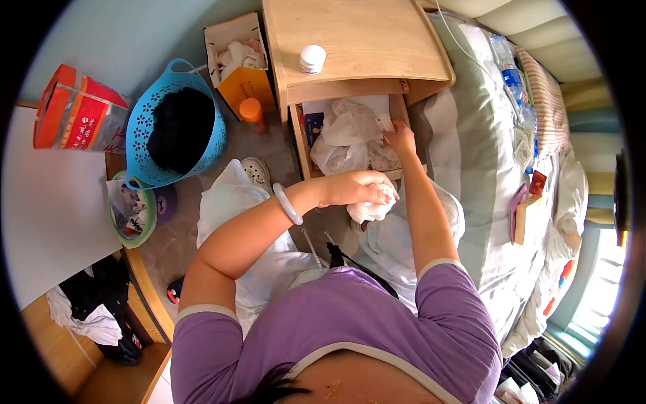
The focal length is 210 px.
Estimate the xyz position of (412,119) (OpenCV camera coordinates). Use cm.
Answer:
(31.1, -25.8, 56.9)

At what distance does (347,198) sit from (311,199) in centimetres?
4.8

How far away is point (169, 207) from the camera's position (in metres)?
0.729

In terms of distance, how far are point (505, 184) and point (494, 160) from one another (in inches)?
2.99

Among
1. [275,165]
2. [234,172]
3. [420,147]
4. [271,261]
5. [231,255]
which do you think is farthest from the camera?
[275,165]

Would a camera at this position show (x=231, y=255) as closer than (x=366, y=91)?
Yes

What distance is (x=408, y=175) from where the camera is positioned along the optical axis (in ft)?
1.303

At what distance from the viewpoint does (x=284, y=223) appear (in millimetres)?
283

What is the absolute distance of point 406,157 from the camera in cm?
40.5

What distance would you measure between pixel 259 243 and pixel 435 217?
28.8 centimetres

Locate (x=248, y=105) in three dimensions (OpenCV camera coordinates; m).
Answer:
(-0.186, -0.269, 0.521)

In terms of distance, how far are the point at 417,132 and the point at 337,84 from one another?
0.291 m

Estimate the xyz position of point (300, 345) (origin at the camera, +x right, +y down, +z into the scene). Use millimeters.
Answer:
(-16, 167, 197)

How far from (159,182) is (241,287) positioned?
0.443 metres

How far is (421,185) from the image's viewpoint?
1.176ft

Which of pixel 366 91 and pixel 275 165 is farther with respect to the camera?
pixel 275 165

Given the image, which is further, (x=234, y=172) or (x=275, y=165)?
(x=275, y=165)

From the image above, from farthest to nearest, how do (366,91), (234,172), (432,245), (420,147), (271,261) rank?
(420,147) > (366,91) > (234,172) > (271,261) > (432,245)

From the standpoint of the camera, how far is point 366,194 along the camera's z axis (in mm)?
266

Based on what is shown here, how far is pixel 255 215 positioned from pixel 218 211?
77 millimetres

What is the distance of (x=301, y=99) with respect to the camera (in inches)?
20.44

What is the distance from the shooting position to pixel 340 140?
1.788 feet

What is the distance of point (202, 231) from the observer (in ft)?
1.023
